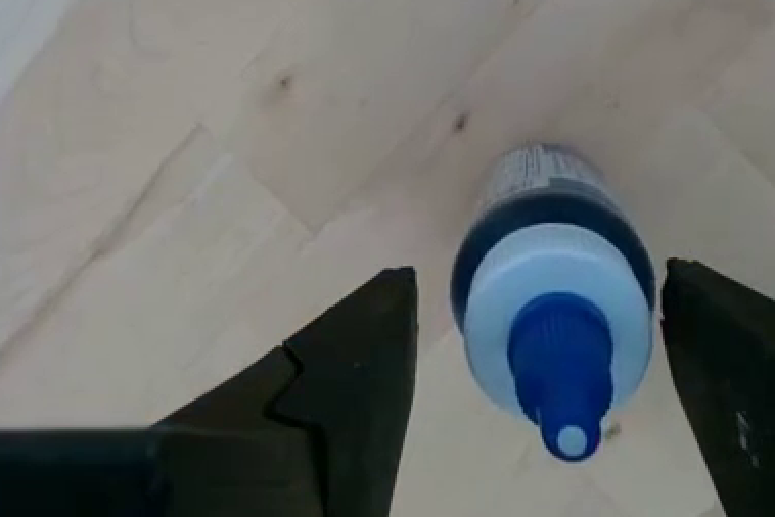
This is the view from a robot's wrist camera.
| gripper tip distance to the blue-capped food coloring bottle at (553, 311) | 21 mm |
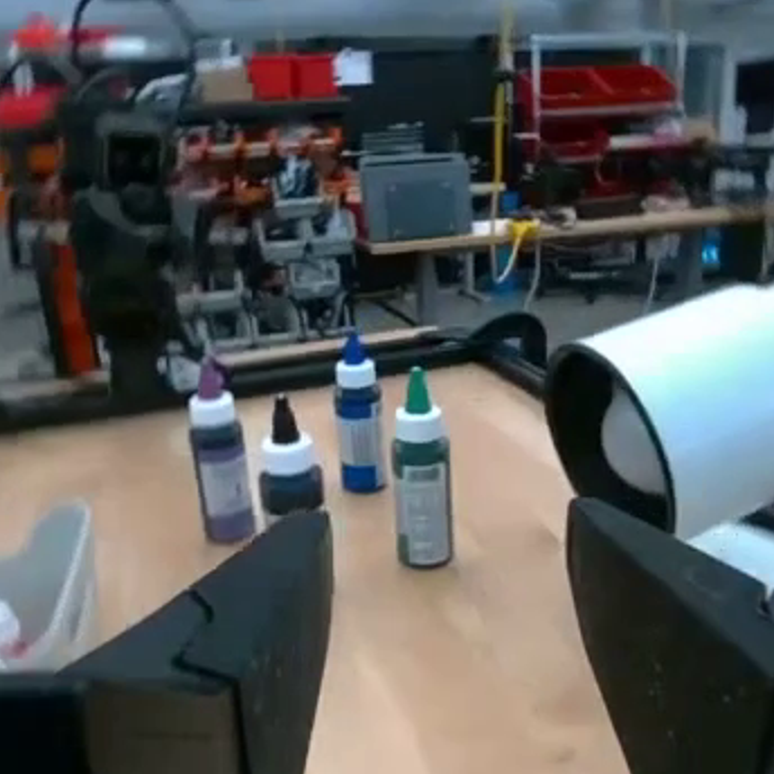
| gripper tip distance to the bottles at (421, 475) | 308 mm |
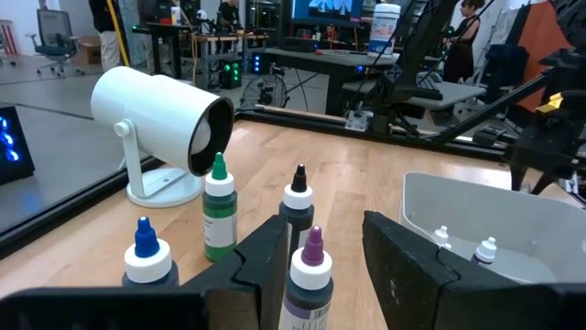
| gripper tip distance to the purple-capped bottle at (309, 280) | 93 mm |
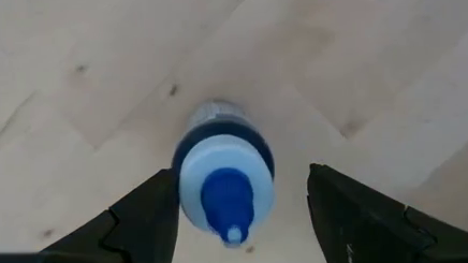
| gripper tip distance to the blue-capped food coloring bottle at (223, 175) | 9 mm |
